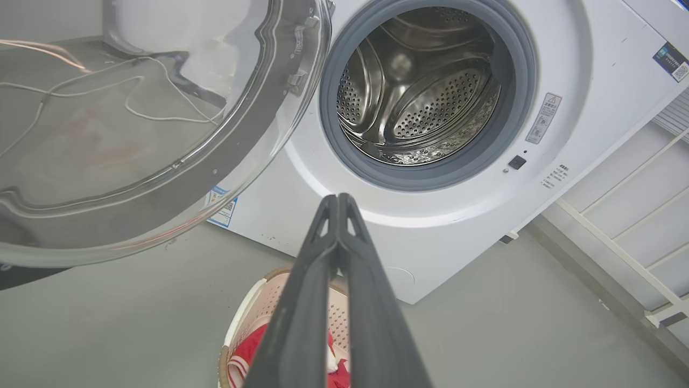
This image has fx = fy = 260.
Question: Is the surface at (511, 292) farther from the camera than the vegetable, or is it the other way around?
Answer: I can't find the vegetable in this picture.

